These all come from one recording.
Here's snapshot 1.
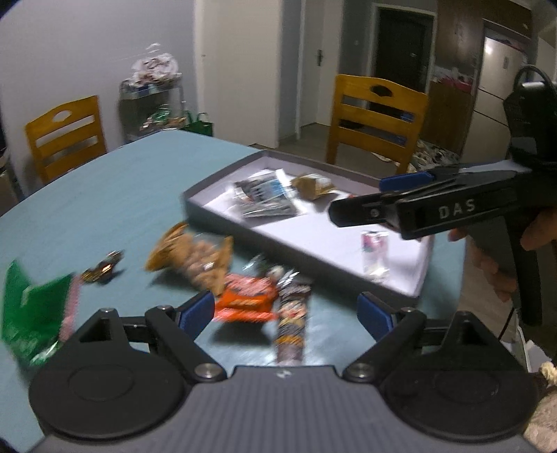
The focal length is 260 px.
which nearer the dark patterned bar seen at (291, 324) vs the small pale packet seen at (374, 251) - the dark patterned bar
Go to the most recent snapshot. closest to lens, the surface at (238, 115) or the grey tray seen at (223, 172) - the grey tray seen at (223, 172)
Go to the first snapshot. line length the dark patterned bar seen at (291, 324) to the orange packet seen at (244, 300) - 5 cm
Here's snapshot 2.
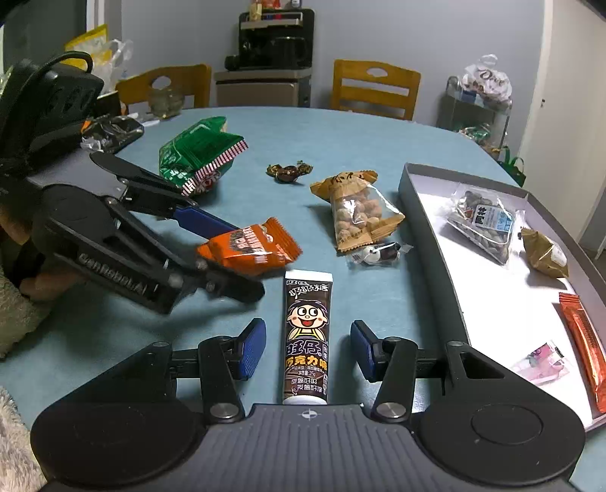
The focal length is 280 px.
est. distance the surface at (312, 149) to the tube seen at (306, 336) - 36 cm
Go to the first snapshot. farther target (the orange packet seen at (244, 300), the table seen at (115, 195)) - the table
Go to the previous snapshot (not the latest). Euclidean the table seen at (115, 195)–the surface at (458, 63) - 390 cm
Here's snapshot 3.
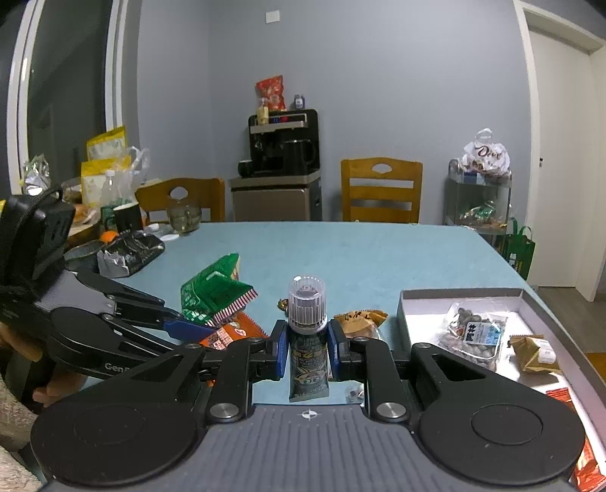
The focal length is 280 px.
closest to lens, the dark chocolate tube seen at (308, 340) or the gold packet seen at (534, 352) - the dark chocolate tube
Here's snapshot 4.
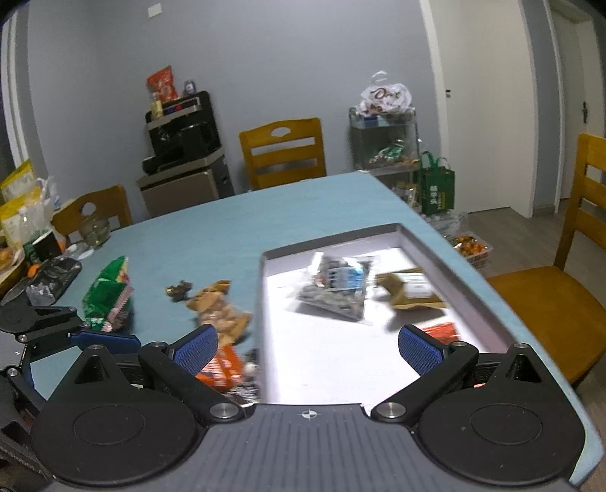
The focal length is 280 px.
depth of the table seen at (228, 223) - 59 cm
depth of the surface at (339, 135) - 148 cm
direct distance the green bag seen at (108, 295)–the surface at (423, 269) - 39 cm
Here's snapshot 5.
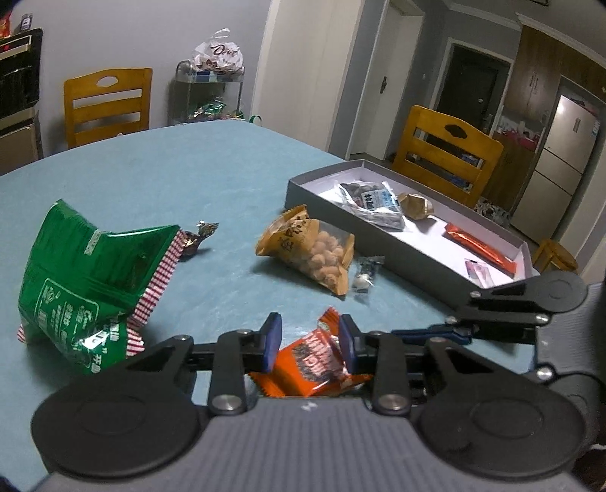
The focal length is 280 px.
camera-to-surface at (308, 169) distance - 49 cm
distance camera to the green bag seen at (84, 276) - 11 cm
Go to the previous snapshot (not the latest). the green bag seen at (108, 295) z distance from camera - 29 cm
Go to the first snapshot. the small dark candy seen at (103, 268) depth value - 26 cm
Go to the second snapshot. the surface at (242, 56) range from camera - 117 cm
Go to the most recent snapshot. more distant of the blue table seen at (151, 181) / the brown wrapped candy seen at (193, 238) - the blue table
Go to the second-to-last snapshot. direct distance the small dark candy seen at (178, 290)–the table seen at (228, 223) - 25 cm
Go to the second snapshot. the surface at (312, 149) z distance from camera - 42 cm
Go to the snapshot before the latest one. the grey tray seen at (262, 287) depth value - 31 cm
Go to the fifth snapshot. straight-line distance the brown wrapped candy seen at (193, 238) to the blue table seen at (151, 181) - 18 cm
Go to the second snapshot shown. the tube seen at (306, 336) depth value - 13 cm
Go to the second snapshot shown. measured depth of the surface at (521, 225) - 23 cm
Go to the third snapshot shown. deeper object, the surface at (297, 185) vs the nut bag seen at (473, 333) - the surface at (297, 185)
